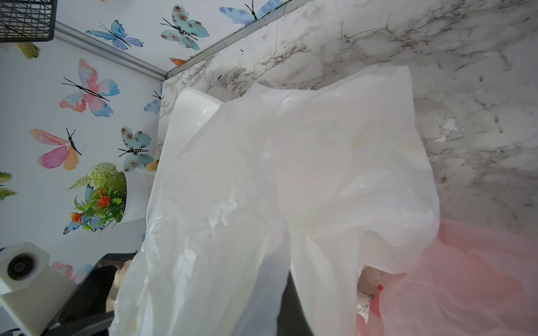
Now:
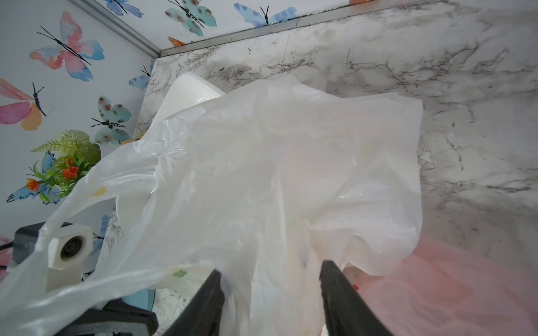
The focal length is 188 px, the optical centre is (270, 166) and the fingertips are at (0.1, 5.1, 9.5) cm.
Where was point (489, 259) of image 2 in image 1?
out of view
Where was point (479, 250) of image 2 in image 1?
[535, 230]
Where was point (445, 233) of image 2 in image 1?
[487, 214]
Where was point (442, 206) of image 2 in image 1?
[480, 181]
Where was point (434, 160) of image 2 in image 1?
[461, 127]
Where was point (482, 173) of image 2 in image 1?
[530, 132]
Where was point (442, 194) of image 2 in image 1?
[477, 166]
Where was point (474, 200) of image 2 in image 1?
[523, 168]
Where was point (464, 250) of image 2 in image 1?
[511, 233]
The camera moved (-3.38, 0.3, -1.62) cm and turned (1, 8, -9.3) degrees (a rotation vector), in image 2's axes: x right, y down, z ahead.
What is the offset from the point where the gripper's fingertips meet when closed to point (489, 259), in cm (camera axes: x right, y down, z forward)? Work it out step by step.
In image 1: out of view, so can't triangulate
Depth by eye: about 19.5 cm
Right of the camera: about 22.7 cm
Down from the camera: about 9.0 cm
From the fingertips = (right, down, depth) - fingertips = (22.7, 9.0, 19.5) - (0.1, 5.1, 9.5) = (22.6, 3.9, 10.0) cm
Between the fingers? no
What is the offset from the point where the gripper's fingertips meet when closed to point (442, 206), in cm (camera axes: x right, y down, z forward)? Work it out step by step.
In image 1: (480, 181)
Lens distortion: small
Without the rotation = (480, 181) rotated by (-1, -8, 9.3) degrees = (425, 210)
Parallax in x = 425 - 442 = -17 px
Pixels from centre = 425 - 270 = 155 px
Depth = (focal length * move right - pixels from centre * move ahead) / parallax = (188 * (-3.38) - 155 * (-1.62)) / (-17) = (-635.44 - (-251.1)) / (-17) = -384.34 / (-17) = 22.6 cm
Right of the camera: about 20.7 cm
Down from the camera: about 4.5 cm
From the fingertips = (right, down, depth) - fingertips = (20.7, 4.5, 22.6) - (0.1, 5.1, 9.5) = (20.6, -0.6, 13.1) cm
Between the fingers? no
